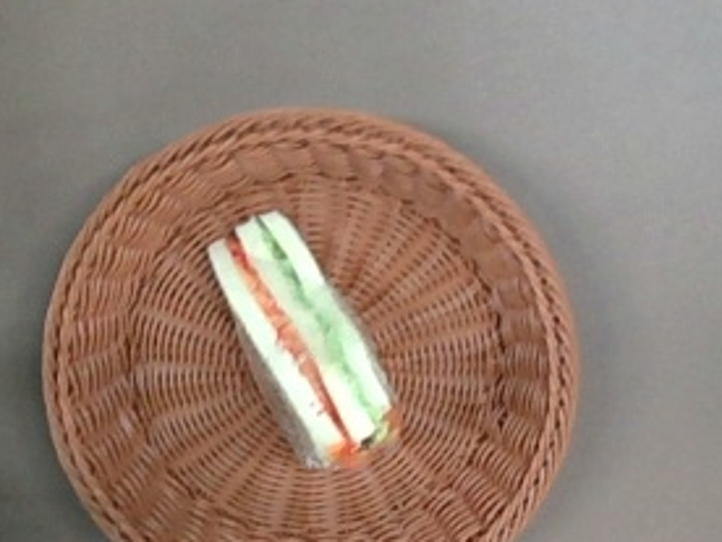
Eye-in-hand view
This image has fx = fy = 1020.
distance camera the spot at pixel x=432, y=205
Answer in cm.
Somewhere near 57.3 centimetres.
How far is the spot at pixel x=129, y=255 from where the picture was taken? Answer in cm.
Around 57.3 centimetres.
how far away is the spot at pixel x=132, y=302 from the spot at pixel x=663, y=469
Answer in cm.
~33.9 centimetres
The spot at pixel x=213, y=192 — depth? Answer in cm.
Approximately 57.5 centimetres.
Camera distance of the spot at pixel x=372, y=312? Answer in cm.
I'd say 59.4 centimetres.
